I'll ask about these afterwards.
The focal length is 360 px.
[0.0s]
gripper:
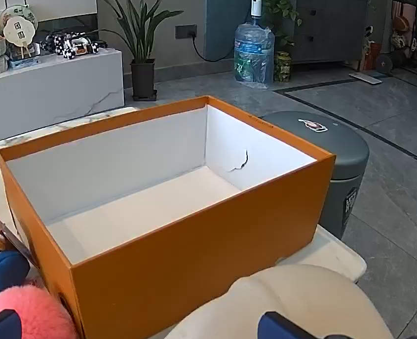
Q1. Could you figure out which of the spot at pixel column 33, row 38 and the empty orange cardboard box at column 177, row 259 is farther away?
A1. The spot at pixel column 33, row 38

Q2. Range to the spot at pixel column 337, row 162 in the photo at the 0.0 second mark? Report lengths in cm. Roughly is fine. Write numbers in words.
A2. Sixty-six centimetres

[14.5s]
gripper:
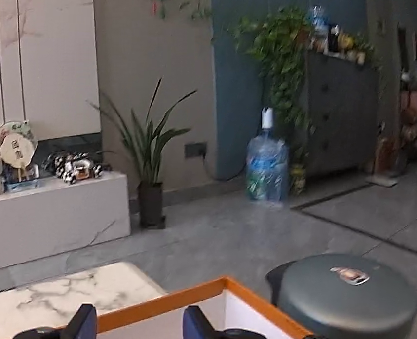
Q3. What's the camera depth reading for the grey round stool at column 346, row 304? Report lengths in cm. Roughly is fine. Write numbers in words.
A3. Forty-nine centimetres

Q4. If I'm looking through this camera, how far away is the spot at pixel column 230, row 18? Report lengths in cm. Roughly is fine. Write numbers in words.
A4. Two hundred twenty-seven centimetres

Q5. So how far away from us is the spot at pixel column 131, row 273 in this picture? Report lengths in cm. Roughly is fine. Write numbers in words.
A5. Fifty-six centimetres

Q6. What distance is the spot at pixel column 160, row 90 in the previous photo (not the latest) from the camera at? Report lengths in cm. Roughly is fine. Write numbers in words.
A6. Two hundred fifteen centimetres

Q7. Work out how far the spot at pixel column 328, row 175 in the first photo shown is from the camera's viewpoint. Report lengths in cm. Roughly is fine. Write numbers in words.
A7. Thirty-eight centimetres

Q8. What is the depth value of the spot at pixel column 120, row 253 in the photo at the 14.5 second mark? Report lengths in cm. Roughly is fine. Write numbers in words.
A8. One hundred fifty-four centimetres

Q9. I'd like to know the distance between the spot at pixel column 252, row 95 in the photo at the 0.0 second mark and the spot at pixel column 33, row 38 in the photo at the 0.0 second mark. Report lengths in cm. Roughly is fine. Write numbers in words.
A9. One hundred twenty-seven centimetres

